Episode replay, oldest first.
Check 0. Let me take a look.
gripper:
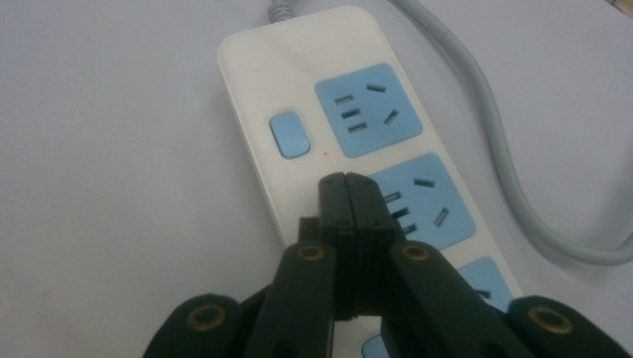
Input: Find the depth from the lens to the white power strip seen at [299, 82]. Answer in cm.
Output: 13
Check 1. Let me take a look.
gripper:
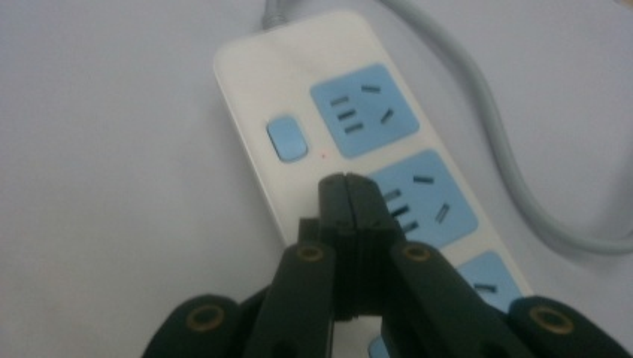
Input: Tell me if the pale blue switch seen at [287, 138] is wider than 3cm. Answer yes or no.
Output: no
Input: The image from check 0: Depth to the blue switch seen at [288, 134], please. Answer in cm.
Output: 12
